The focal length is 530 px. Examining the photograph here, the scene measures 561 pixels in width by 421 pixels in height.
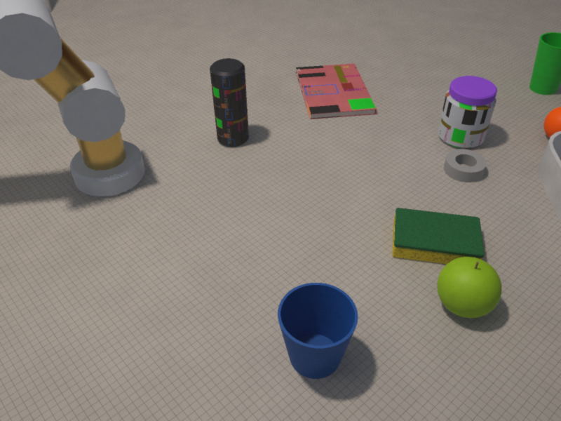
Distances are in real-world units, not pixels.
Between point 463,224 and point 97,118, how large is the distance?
50.2cm

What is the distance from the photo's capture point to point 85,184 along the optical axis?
30.00 inches

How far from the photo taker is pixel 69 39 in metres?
1.18

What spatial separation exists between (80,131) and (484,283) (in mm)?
536

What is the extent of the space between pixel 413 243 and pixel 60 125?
25.01 inches

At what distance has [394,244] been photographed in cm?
66.8

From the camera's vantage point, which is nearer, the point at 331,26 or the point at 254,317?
the point at 254,317

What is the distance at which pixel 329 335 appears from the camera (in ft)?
1.92

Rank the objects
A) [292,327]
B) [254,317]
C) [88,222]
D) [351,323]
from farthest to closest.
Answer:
1. [88,222]
2. [254,317]
3. [292,327]
4. [351,323]

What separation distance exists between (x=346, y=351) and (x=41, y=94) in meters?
0.77

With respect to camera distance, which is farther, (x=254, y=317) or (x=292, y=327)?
(x=254, y=317)

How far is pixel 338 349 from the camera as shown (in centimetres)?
51.1

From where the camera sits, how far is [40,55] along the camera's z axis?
0.62 meters

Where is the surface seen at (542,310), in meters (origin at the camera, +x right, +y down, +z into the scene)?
(0.307, 0.117, 0.618)

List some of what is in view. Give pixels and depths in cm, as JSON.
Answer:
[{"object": "jar", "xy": [467, 111], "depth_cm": 80.8}, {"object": "can", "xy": [230, 101], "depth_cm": 80.6}, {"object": "cup", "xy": [317, 325], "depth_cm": 58.5}]

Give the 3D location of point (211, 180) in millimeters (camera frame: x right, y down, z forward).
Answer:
(-105, -45, 803)

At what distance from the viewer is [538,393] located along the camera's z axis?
1.776ft

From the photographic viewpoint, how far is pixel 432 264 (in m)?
0.67
